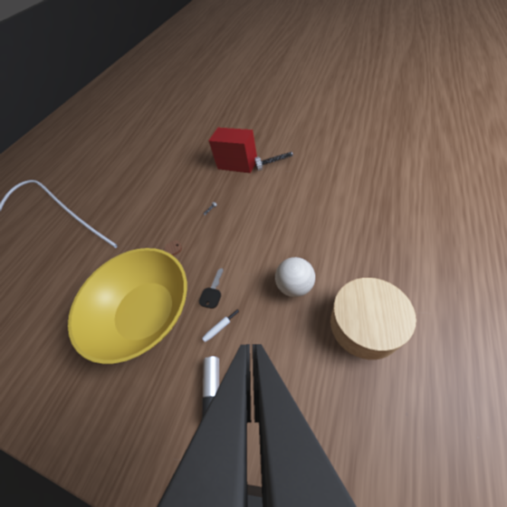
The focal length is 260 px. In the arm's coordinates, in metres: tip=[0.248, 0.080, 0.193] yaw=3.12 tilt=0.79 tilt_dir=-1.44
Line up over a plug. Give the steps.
Plug: at (219, 326)
Where the gripper would land if lowered straight down: (273, 387)
Offset right in the picture ≈ -0.049 m
Offset up in the picture ≈ 0.056 m
Picture right, in the arm's axes = (cos(yaw), sin(yaw)) = (cos(3.12), sin(3.12)) = (-1.000, 0.022)
Picture up, in the arm's axes = (-sin(yaw), cos(yaw)) = (-0.022, -1.000)
Move = offset right × picture right + offset up × picture up = -0.049 × (-1.000, 0.022) + 0.056 × (-0.022, -1.000) = (0.048, -0.057) m
Target = tip + move = (0.248, 0.080) + (0.048, -0.057) = (0.296, 0.023) m
Distance to move = √(0.048² + (-0.057)²) = 0.075 m
Lined up already (within 0.02 m)? 0.075 ≥ 0.02, so no
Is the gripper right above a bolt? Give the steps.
Bolt: at (213, 205)
Where the gripper would land if lowered straight down: (273, 387)
Offset right in the picture ≈ -0.067 m
Offset up in the picture ≈ 0.229 m
Picture right, in the arm's axes = (cos(yaw), sin(yaw)) = (cos(3.12), sin(3.12)) = (-1.000, 0.022)
Picture up, in the arm's axes = (-sin(yaw), cos(yaw)) = (-0.022, -1.000)
Move = offset right × picture right + offset up × picture up = -0.067 × (-1.000, 0.022) + 0.229 × (-0.022, -1.000) = (0.062, -0.230) m
Target = tip + move = (0.248, 0.080) + (0.062, -0.230) = (0.310, -0.150) m
Distance to move = √(0.062² + (-0.230)²) = 0.238 m
Lined up (within 0.02 m)? 0.238 ≥ 0.02, so no
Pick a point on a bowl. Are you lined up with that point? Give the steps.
Bowl: at (128, 305)
Where the gripper would land if lowered straight down: (273, 387)
Offset right in the picture ≈ -0.158 m
Offset up in the picture ≈ 0.090 m
Picture right, in the arm's axes = (cos(yaw), sin(yaw)) = (cos(3.12), sin(3.12)) = (-1.000, 0.022)
Picture up, in the arm's axes = (-sin(yaw), cos(yaw)) = (-0.022, -1.000)
Move = offset right × picture right + offset up × picture up = -0.158 × (-1.000, 0.022) + 0.090 × (-0.022, -1.000) = (0.156, -0.093) m
Target = tip + move = (0.248, 0.080) + (0.156, -0.093) = (0.404, -0.013) m
Distance to move = √(0.156² + (-0.093)²) = 0.182 m
Lined up (within 0.02 m)? 0.182 ≥ 0.02, so no
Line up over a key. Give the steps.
Key: at (211, 293)
Where the gripper would land if lowered straight down: (273, 387)
Offset right in the picture ≈ -0.062 m
Offset up in the picture ≈ 0.095 m
Picture right, in the arm's axes = (cos(yaw), sin(yaw)) = (cos(3.12), sin(3.12)) = (-1.000, 0.022)
Picture up, in the arm's axes = (-sin(yaw), cos(yaw)) = (-0.022, -1.000)
Move = offset right × picture right + offset up × picture up = -0.062 × (-1.000, 0.022) + 0.095 × (-0.022, -1.000) = (0.060, -0.096) m
Target = tip + move = (0.248, 0.080) + (0.060, -0.096) = (0.308, -0.016) m
Distance to move = √(0.060² + (-0.096)²) = 0.113 m
Lined up already (within 0.02 m)? 0.113 ≥ 0.02, so no
